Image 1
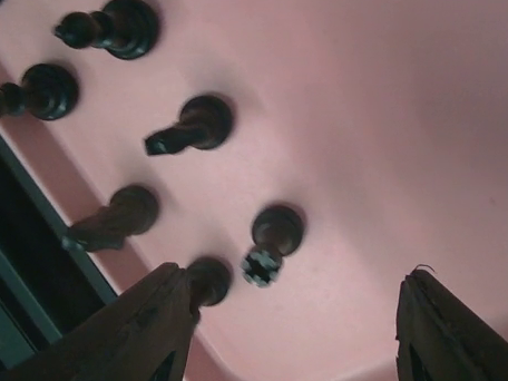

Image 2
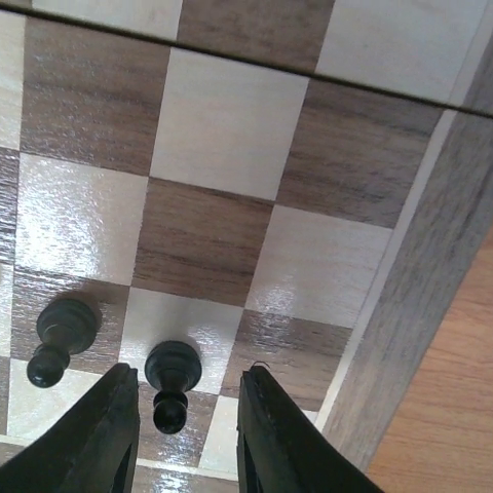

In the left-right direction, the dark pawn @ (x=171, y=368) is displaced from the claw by 0.6 centimetres to the left.
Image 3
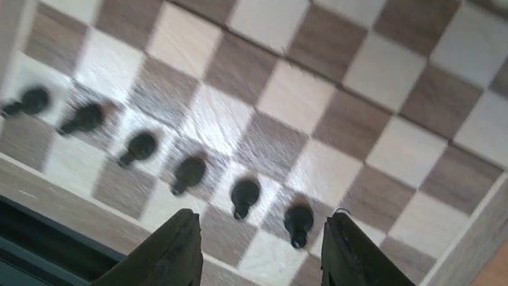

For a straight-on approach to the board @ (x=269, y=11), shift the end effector 0.1 centimetres to the right and 3.9 centimetres up.
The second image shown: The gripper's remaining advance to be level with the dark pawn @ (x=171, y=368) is 1.0 centimetres.
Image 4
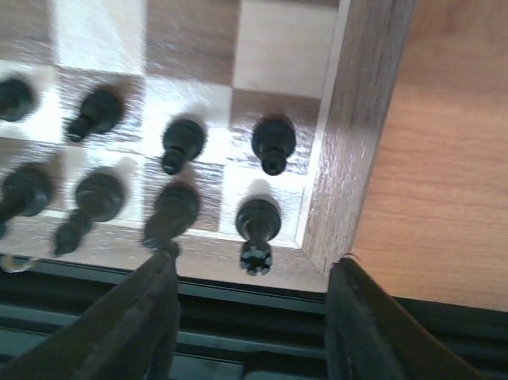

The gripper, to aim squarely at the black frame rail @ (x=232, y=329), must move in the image down.
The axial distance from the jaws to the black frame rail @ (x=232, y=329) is 7.7 centimetres.
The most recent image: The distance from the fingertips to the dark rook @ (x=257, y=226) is 4.5 centimetres.
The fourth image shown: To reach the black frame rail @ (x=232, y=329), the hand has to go left.
